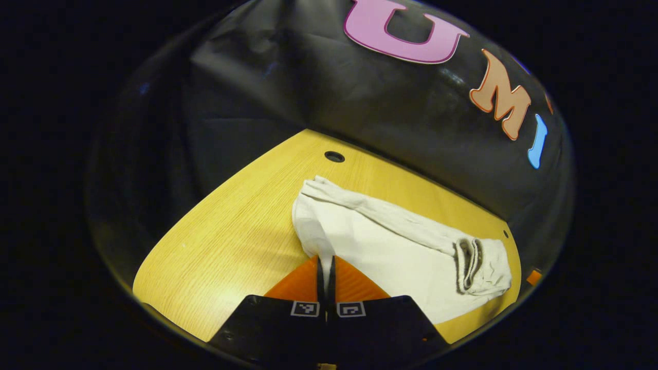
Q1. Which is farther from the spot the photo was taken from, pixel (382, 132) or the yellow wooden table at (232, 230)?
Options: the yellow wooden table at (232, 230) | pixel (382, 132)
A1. pixel (382, 132)

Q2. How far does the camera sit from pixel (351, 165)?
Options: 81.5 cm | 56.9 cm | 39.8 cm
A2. 39.8 cm

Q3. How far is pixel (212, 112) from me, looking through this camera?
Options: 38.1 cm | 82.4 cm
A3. 38.1 cm

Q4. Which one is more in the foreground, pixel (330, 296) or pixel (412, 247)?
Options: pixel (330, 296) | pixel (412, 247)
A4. pixel (330, 296)

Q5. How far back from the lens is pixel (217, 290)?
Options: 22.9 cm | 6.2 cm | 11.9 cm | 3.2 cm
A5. 11.9 cm

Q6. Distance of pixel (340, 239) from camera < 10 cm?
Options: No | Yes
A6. No

